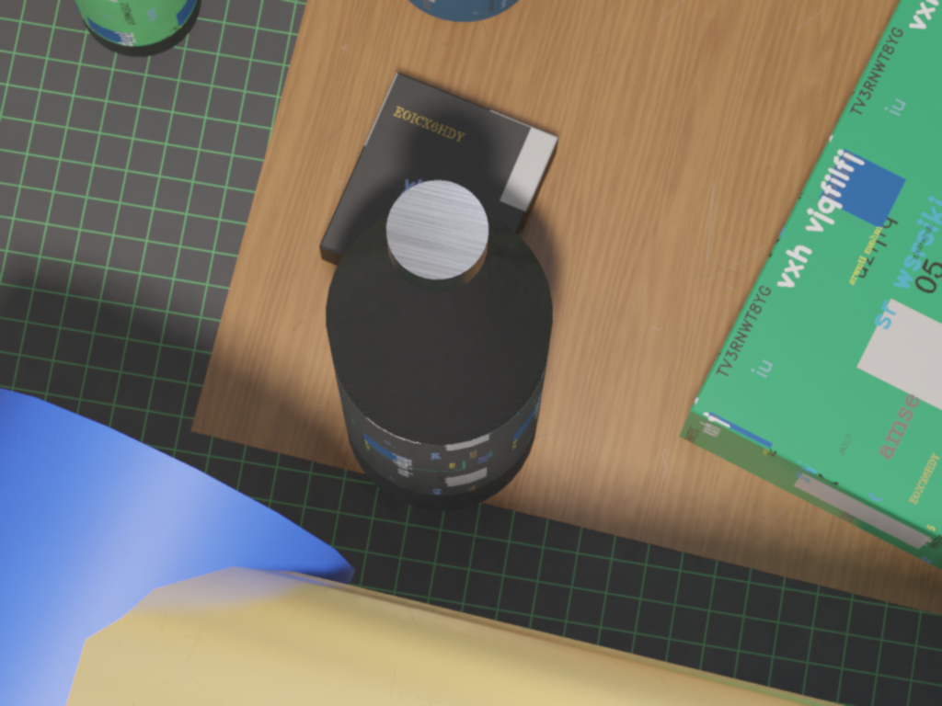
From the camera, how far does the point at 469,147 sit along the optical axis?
45.33 inches

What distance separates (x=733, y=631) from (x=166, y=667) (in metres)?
0.487

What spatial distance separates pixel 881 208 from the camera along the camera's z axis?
3.649 ft

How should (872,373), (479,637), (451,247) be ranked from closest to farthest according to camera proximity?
(479,637), (451,247), (872,373)

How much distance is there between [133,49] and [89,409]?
5.78 inches

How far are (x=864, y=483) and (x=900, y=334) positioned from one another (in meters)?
0.059

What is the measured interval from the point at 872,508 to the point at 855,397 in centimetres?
4.3

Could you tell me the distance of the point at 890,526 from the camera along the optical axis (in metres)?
1.113

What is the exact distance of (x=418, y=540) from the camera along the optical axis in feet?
3.754

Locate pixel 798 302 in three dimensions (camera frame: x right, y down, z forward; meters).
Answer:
(0.124, -0.019, 1.105)

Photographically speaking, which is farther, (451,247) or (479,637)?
(451,247)

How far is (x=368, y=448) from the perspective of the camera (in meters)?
1.066

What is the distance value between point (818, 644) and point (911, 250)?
0.159 meters

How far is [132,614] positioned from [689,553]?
0.475m

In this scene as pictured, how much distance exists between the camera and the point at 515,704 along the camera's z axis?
0.640 meters

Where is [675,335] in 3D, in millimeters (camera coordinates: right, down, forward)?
(82, -7, 1161)

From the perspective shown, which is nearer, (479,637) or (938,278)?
(479,637)

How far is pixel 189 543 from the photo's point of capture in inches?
27.83

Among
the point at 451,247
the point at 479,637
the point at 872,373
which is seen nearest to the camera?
the point at 479,637

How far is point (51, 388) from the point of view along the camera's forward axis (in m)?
1.156

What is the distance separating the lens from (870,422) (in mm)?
1095

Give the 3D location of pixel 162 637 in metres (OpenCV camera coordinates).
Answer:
(-0.073, 0.067, 0.691)
